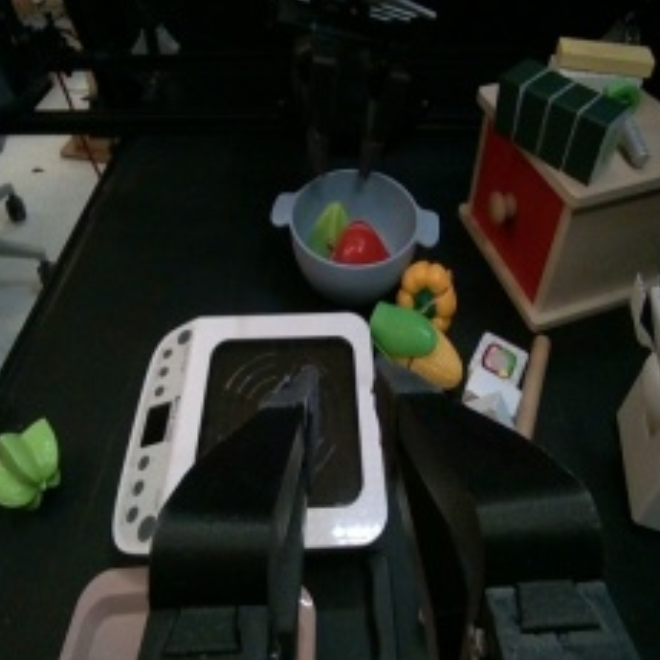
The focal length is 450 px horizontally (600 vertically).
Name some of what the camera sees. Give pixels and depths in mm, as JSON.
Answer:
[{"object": "white tray", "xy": [216, 380], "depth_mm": 390}]

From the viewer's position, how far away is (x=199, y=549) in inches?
2.76

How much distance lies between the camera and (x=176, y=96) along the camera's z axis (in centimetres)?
81.5

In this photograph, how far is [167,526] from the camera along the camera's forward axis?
0.07 m

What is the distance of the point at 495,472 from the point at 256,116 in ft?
2.44

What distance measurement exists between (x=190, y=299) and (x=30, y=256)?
1.49 meters

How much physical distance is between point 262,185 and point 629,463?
50.3cm

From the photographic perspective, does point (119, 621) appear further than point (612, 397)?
No

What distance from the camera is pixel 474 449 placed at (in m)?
0.09

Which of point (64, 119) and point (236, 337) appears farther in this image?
point (64, 119)

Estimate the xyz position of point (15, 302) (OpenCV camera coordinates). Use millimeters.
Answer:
(-1122, -73, 1579)

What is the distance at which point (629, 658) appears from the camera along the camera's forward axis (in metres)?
0.06

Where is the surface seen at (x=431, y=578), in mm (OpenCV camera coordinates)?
(24, 44, 106)

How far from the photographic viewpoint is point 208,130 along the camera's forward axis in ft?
2.47

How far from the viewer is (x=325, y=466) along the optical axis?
0.34 meters

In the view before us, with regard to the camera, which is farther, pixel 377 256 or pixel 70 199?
pixel 70 199

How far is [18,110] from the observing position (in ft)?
2.33

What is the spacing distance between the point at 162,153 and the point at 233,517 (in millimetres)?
738
